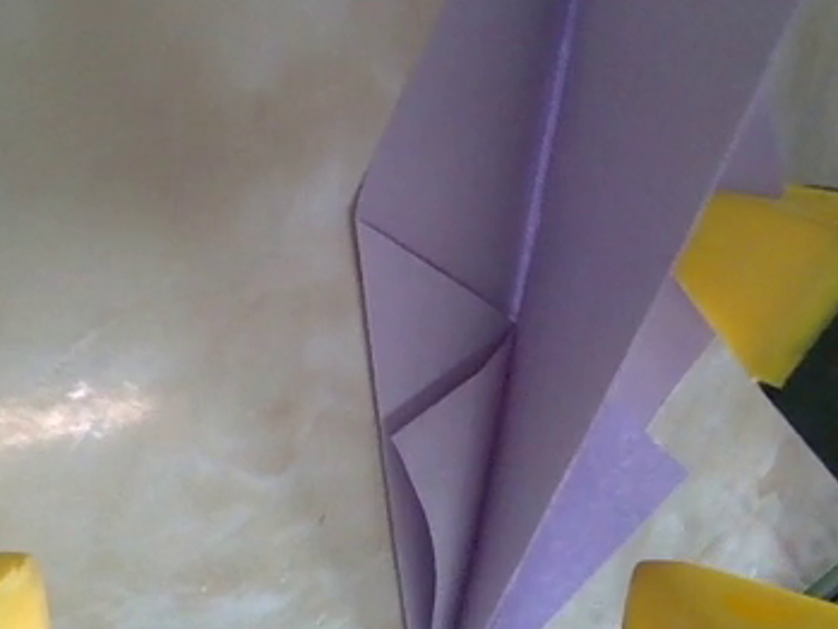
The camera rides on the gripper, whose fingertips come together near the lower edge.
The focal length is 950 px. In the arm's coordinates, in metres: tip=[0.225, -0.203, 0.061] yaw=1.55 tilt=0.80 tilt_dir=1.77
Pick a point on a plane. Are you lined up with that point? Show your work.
Plane: pixel (584, 229)
Going straight down, the gripper lands at: (74, 434)
Error right in the image ~ 0.093 m
Error up in the image ~ 0.016 m
Image right, in the arm's axes = (cos(yaw), sin(yaw)) = (cos(1.55), sin(1.55)) = (0.021, 1.000)
Image up, in the arm's axes = (-sin(yaw), cos(yaw)) = (-1.000, 0.021)
Move = error right * image right + error up * image up = 0.093 * (0.021, 1.000) + 0.016 * (-1.000, 0.021) = (-0.014, 0.093) m
New position = tip + move = (0.225, -0.203) + (-0.014, 0.093) = (0.211, -0.110) m
Length of the move = sqrt((-0.014)**2 + 0.093**2) = 0.094 m
Lined up (within 0.02 m)? 0.094 >= 0.02, so no
